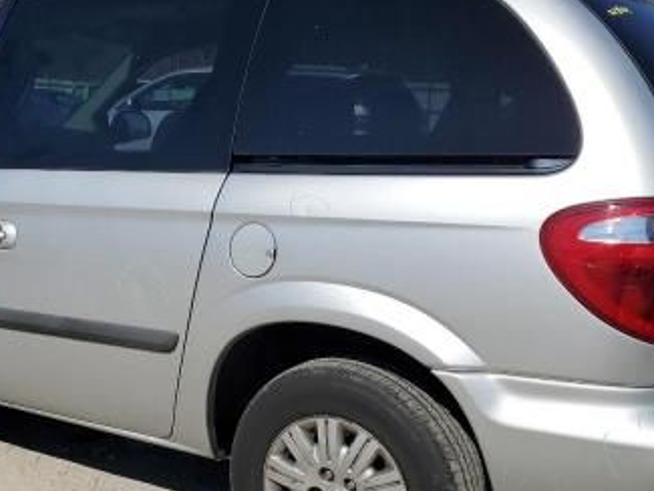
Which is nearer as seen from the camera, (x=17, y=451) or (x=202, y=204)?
(x=202, y=204)

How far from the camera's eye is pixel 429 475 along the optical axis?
2.72 metres

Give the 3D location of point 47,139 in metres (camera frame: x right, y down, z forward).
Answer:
(-0.97, -0.37, 3.54)

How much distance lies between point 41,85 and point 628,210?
2128 mm

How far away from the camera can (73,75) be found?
11.8ft

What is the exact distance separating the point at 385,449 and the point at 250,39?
51.0 inches

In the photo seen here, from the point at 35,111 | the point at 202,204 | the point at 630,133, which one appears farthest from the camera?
the point at 35,111

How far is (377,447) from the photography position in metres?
2.83

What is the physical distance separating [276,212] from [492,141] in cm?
62

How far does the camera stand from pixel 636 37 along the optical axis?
293 cm

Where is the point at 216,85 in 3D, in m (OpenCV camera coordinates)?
(-0.34, -0.49, 3.19)

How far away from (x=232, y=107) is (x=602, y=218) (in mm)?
1164

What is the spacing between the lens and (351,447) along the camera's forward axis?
2.87m

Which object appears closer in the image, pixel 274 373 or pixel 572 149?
pixel 572 149

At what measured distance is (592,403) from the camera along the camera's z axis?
8.43 feet

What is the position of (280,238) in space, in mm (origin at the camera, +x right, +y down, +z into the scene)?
(-131, -20, 2917)

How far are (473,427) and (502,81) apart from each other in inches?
35.4

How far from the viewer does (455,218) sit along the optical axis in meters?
2.67

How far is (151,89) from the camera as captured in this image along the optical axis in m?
3.41

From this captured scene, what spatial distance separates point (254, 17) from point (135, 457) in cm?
197

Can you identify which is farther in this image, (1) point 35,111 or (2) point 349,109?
(1) point 35,111

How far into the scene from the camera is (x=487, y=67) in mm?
2786

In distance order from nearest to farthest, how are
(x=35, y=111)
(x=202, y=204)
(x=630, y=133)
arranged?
(x=630, y=133) < (x=202, y=204) < (x=35, y=111)
